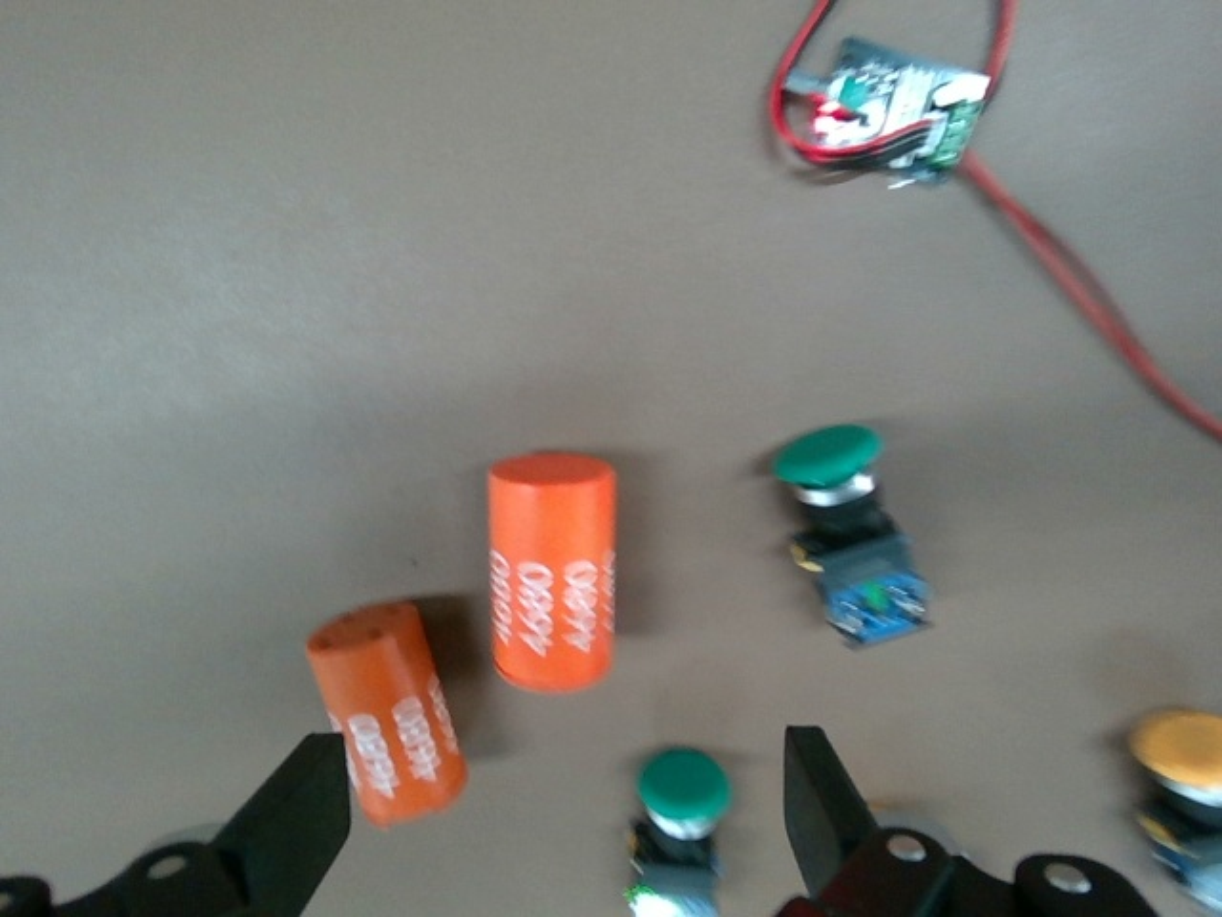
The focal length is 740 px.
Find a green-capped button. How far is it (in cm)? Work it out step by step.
Position in the image: (821, 459)
Edges: (780, 477), (879, 437)
Apparent size = √((879 − 780)² + (477 − 437)²) = 107 px
Physical size ≈ 3.7 cm
Distance = focal length × physical size ÷ apparent size = 740 × 3.7 ÷ 107 = 25.6 cm
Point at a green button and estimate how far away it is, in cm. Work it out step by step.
Position in the image: (684, 784)
Edges: (638, 784), (728, 784)
Apparent size = 728 − 638 = 90 px
Physical size ≈ 3.8 cm
Distance = focal length × physical size ÷ apparent size = 740 × 3.8 ÷ 90 = 31.2 cm
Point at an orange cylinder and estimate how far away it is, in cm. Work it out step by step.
Position in the image: (548, 497)
Edges: (552, 453), (552, 690)
Apparent size = 690 − 453 = 237 px
Physical size ≈ 8.9 cm
Distance = focal length × physical size ÷ apparent size = 740 × 8.9 ÷ 237 = 27.8 cm
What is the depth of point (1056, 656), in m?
0.303
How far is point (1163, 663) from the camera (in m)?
0.301
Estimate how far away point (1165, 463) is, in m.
0.281
